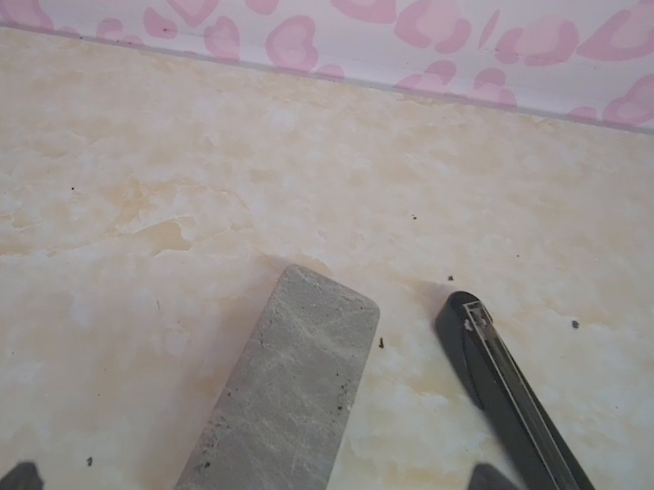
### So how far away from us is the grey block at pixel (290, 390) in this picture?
23.9 centimeters

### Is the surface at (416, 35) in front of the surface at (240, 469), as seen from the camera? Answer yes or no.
no

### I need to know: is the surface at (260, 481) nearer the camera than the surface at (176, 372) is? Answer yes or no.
yes

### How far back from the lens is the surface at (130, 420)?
23.9 centimeters

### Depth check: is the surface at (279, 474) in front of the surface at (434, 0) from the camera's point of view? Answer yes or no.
yes

